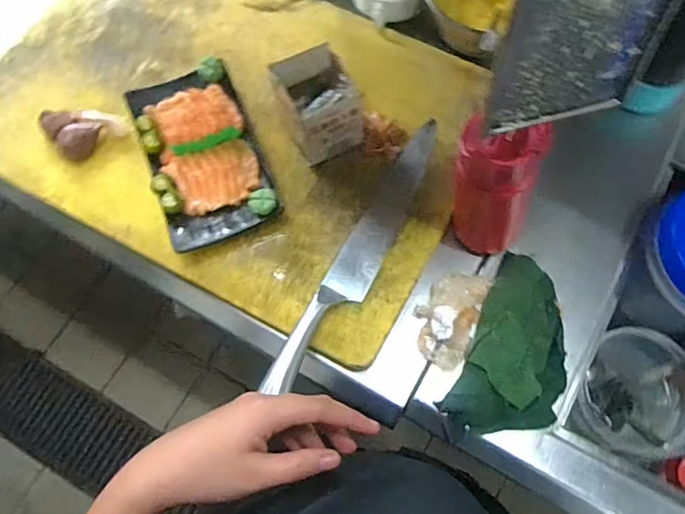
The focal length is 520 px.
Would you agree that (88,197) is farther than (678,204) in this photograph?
Yes

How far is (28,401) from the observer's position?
1.521 metres

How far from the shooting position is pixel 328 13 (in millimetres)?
679

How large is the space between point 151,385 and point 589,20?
1448mm

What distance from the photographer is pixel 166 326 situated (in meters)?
1.478

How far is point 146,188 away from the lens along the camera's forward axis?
59.1cm

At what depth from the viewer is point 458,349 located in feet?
1.687

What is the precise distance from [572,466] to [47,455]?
58.53 inches

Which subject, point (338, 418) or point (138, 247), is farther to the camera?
point (138, 247)

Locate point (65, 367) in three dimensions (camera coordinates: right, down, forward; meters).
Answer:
(-0.775, 0.311, 1.530)

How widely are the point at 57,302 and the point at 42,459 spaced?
1.419 ft

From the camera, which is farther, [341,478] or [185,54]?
[185,54]

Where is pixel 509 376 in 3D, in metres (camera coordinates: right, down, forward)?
(0.162, 0.116, 0.492)

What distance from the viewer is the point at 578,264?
54.4 cm

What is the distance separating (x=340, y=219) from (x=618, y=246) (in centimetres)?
30.4

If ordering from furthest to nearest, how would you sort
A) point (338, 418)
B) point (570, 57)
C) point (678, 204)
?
point (678, 204)
point (338, 418)
point (570, 57)

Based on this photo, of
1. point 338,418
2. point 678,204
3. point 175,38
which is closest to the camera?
point 338,418

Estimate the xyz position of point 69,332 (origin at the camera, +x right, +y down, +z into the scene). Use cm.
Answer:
(-78.0, 21.7, 155.6)

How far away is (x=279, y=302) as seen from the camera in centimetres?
55.4

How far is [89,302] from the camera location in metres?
1.557

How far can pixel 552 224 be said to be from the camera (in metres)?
0.559

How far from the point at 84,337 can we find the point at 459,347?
4.408 ft

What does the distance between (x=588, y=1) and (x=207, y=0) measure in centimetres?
56.3
